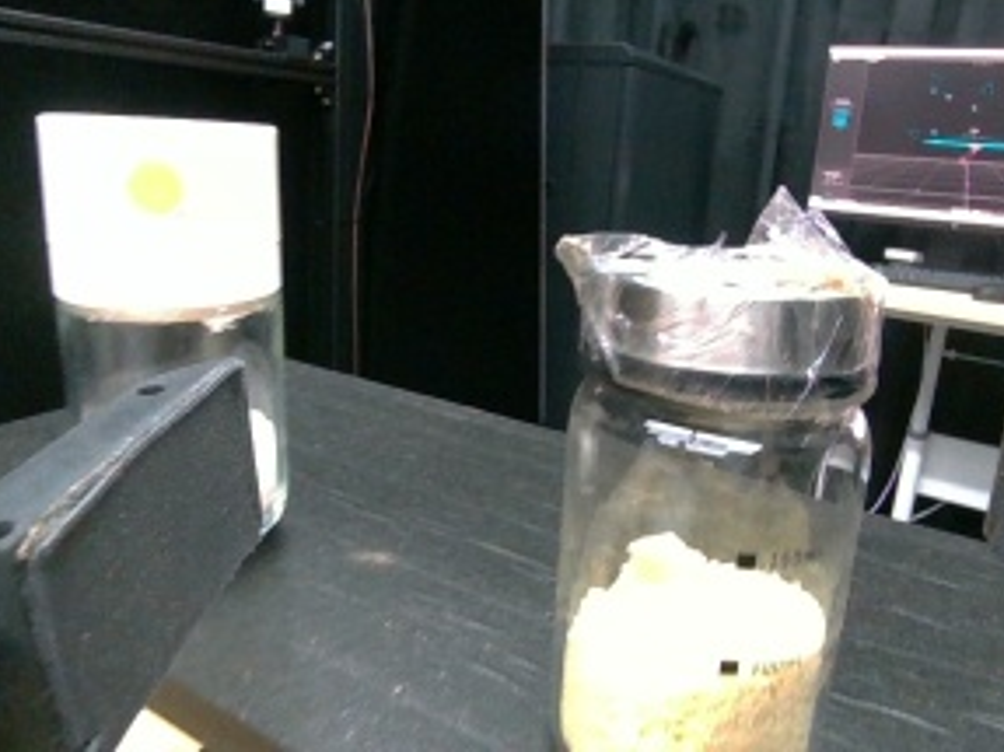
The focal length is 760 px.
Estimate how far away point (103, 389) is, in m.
0.206
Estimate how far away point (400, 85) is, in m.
1.449
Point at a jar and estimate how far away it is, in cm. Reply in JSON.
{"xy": [718, 445], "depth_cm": 12.8}
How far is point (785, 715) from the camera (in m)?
0.142
